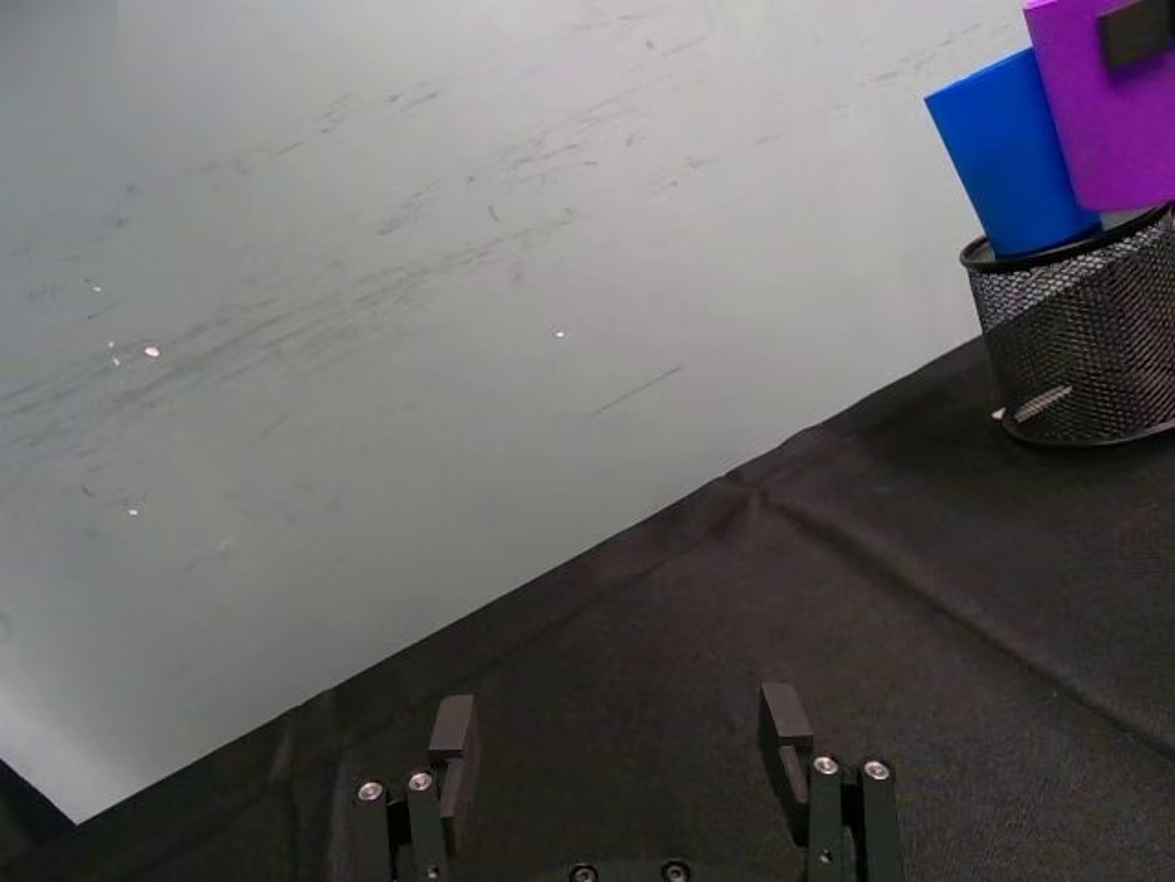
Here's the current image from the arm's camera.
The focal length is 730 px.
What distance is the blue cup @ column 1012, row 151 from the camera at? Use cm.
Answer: About 29.7 centimetres from the camera.
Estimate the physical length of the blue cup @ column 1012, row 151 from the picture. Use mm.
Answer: It measures roughly 82 millimetres.
